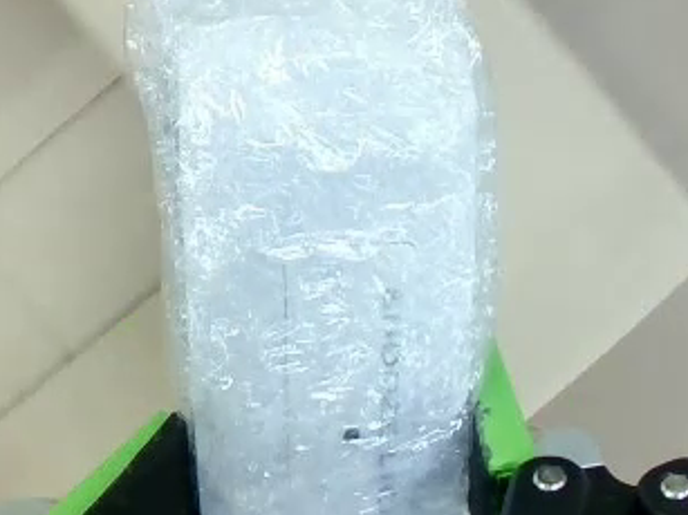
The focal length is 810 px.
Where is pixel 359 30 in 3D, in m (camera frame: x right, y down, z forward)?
(0.002, -0.033, 0.114)

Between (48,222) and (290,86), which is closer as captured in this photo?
(290,86)

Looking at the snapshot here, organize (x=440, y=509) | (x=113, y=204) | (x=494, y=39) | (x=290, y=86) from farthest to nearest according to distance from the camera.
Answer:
(x=113, y=204) > (x=494, y=39) > (x=440, y=509) > (x=290, y=86)

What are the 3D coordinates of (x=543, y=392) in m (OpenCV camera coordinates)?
(0.069, 0.048, 0.275)

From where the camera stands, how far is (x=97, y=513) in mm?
114

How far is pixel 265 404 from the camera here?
125 mm

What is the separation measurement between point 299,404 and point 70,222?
11.10 inches

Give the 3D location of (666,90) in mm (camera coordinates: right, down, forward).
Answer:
(163, -80, 379)

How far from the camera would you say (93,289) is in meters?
0.378

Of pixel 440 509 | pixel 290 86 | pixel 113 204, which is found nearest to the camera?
pixel 290 86

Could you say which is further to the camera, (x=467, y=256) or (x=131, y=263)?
(x=131, y=263)

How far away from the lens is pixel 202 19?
11.5 cm

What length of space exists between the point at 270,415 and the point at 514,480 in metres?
0.040

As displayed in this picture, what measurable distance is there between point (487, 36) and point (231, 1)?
16.5 centimetres

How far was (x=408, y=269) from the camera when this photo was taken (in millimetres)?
122

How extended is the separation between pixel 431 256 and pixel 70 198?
0.293 meters

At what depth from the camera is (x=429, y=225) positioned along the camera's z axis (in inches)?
4.73

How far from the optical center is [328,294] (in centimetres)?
12.1

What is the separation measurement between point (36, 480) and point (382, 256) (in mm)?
332

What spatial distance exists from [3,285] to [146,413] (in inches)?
3.75

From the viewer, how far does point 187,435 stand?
13.2 cm

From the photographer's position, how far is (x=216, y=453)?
0.128 m
